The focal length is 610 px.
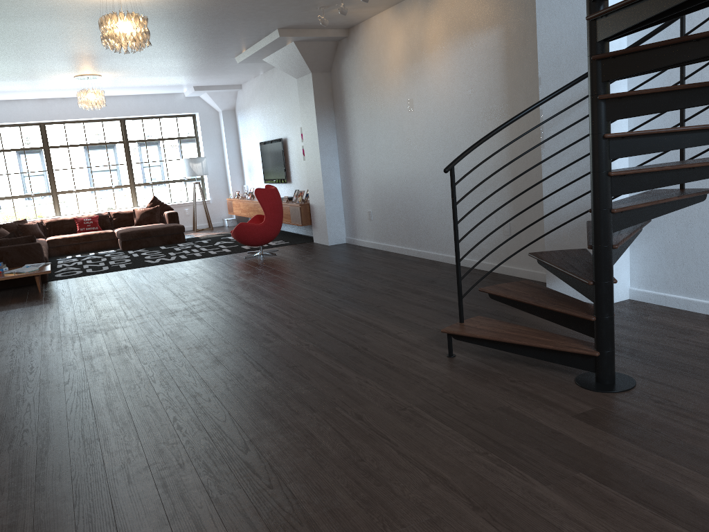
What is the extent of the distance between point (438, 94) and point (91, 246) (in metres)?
7.61

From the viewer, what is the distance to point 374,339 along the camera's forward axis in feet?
14.5

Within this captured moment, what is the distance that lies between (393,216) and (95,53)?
4624 mm

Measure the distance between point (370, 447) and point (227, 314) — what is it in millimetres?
3049

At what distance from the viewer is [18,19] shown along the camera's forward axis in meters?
6.30

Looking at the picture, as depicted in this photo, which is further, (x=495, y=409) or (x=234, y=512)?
(x=495, y=409)

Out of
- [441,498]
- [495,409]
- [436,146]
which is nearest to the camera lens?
[441,498]

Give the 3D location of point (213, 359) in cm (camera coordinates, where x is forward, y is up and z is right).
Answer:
(430, -66, -99)

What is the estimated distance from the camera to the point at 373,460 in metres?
2.68

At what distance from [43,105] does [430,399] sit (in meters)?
11.8

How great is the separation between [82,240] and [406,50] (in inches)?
286

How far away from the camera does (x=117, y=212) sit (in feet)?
40.2

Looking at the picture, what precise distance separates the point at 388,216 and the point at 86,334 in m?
4.15

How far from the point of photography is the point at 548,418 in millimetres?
2919

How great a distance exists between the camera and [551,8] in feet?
15.4

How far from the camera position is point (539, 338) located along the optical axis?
3.53m

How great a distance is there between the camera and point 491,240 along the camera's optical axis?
629 centimetres

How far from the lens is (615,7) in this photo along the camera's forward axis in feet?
8.87

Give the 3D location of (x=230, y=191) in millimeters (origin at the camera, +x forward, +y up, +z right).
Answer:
(13918, 1687, -2801)

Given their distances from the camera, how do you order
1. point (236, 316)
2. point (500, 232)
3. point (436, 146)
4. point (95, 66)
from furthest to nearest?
point (95, 66) > point (436, 146) > point (500, 232) > point (236, 316)

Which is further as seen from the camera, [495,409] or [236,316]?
[236,316]

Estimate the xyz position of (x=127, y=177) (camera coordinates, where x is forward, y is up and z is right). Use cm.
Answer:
(1343, 193, -496)

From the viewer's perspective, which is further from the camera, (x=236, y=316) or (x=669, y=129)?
(x=236, y=316)
